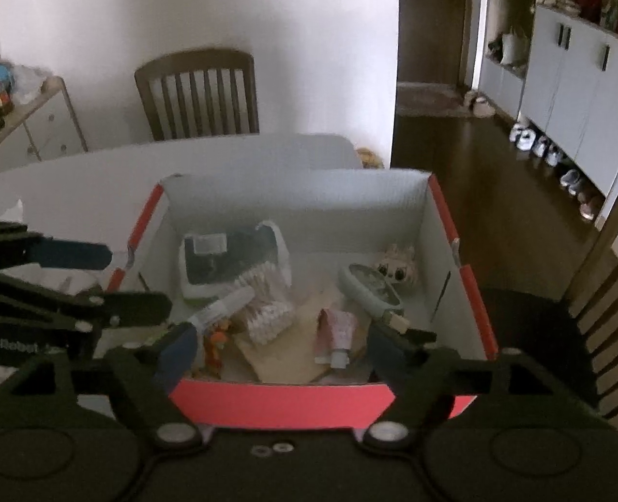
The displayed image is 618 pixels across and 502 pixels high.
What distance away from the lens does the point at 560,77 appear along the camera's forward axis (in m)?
1.570

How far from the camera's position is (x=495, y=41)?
2.263 meters

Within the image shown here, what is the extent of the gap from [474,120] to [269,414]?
2740mm

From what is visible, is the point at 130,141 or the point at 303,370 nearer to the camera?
the point at 303,370

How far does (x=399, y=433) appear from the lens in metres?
0.058

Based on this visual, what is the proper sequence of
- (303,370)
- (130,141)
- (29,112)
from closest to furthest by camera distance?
(303,370), (29,112), (130,141)

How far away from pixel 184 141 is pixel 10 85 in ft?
3.503

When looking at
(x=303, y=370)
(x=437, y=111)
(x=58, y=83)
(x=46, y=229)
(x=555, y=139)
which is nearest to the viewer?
(x=303, y=370)

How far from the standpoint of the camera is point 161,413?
6.0 centimetres

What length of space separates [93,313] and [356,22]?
4.187 ft

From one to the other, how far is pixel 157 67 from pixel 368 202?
1110mm

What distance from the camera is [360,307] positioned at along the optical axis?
0.317 metres

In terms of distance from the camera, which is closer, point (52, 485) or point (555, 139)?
point (52, 485)

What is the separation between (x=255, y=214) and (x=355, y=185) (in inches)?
4.23

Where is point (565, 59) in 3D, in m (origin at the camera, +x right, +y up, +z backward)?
(1.526, 1.093, -1.479)

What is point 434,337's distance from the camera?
0.286 metres

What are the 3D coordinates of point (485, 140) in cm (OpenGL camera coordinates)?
(122.5, 74.5, -218.0)

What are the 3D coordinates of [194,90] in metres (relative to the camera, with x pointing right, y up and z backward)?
(-0.418, 0.594, -1.191)

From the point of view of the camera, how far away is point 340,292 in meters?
0.339

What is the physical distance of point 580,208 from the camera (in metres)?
1.632

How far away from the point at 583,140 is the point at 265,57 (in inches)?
68.98

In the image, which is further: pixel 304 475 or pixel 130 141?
pixel 130 141

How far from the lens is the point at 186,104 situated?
123.0 cm
